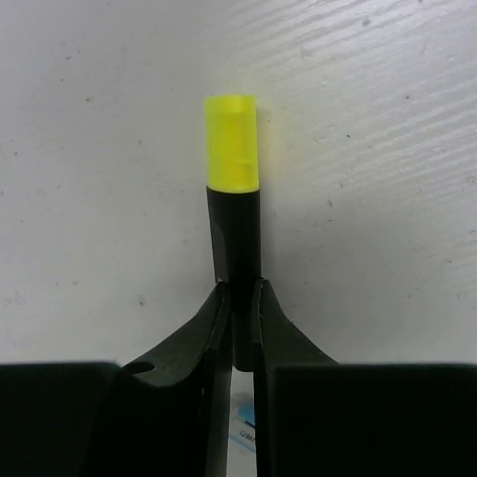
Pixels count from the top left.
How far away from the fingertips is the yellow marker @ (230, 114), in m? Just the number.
0.063

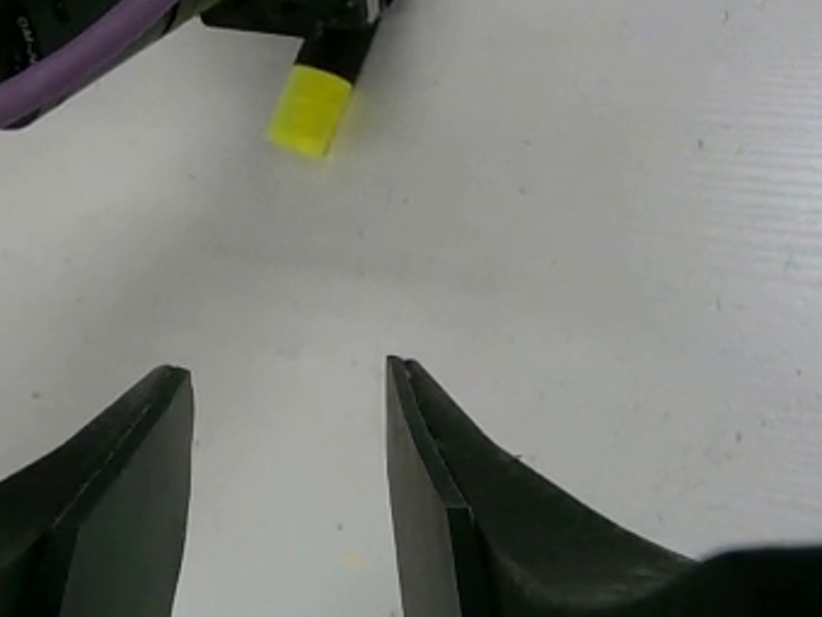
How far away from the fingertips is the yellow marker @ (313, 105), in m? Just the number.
0.220

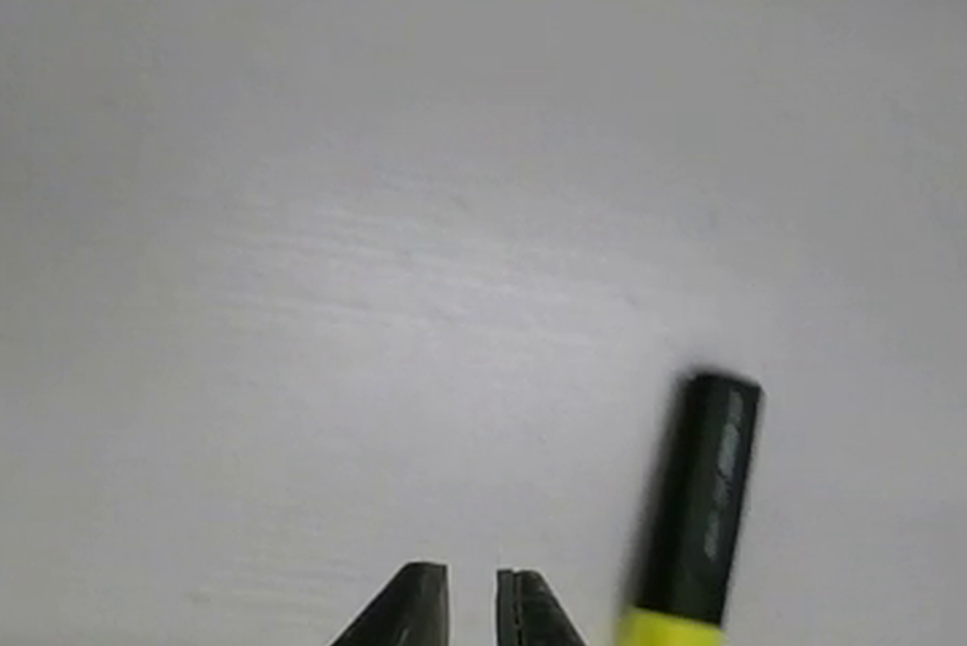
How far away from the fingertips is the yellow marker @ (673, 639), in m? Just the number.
0.163

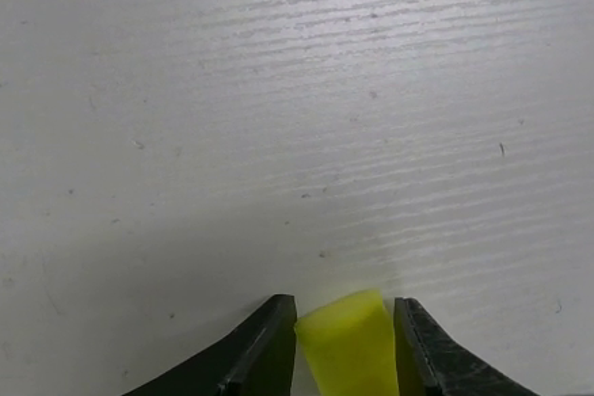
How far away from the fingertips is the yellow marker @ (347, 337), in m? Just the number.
0.009

